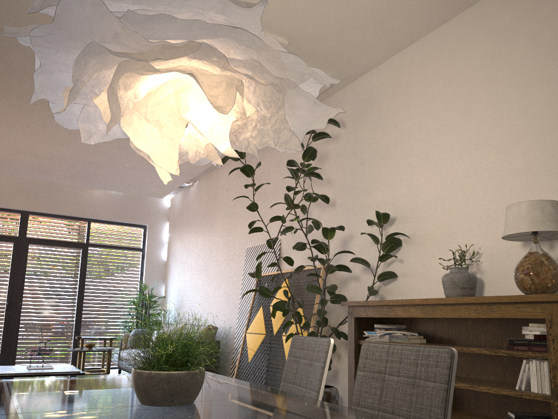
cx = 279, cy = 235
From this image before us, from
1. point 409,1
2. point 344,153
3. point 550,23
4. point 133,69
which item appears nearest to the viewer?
point 133,69

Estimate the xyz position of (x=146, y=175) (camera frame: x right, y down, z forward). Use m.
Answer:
(-2.28, -1.05, 8.34)

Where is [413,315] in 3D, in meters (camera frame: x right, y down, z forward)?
(0.99, 0.58, 3.55)

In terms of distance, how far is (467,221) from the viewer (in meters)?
3.74

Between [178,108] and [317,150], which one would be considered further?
[317,150]

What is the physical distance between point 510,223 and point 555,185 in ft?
1.56

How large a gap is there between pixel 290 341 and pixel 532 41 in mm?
3547

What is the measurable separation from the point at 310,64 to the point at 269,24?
2.53ft

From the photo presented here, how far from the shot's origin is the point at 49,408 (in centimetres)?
142

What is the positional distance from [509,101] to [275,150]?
11.4ft

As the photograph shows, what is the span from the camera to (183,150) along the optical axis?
6.37ft

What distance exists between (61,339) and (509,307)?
840cm

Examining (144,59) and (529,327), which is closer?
(144,59)

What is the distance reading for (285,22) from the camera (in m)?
4.20

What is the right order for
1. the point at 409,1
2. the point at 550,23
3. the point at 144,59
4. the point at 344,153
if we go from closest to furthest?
the point at 144,59
the point at 550,23
the point at 409,1
the point at 344,153

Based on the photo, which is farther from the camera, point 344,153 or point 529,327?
point 344,153

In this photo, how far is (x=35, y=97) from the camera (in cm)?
172

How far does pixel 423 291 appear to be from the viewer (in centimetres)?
404

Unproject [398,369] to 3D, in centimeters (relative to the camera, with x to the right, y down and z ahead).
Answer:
(40, 45, 163)

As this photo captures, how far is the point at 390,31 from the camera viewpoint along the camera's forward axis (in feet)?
14.1

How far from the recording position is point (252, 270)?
666 cm

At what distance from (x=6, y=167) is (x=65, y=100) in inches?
297

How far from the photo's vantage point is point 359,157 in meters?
4.97
